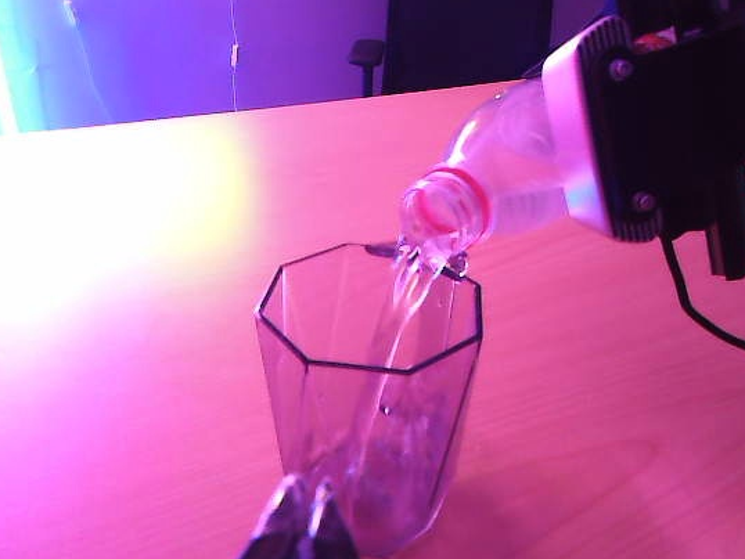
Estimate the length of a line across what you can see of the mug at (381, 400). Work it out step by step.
Actual size ~ 7.4 cm
Edges: (265, 374), (465, 419)
Apparent size = sqrt((465 - 265)**2 + (419 - 374)**2) = 205 px
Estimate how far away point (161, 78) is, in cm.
175.3
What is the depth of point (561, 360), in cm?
35.7
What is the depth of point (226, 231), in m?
0.479
